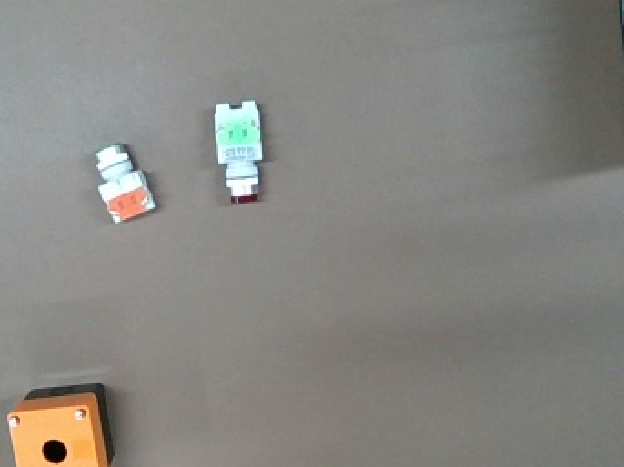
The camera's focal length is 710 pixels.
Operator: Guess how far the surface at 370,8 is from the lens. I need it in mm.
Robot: 616
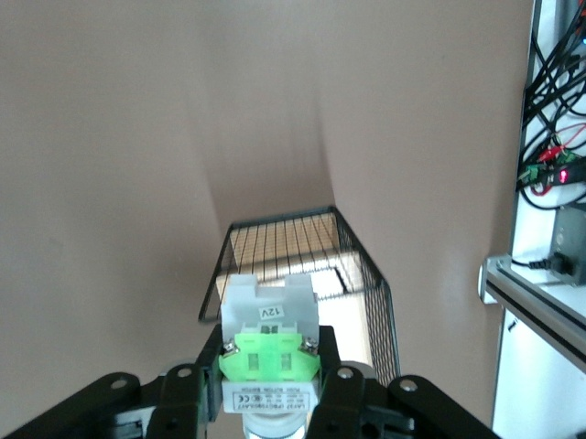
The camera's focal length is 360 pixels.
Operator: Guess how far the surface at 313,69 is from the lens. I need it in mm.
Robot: 465
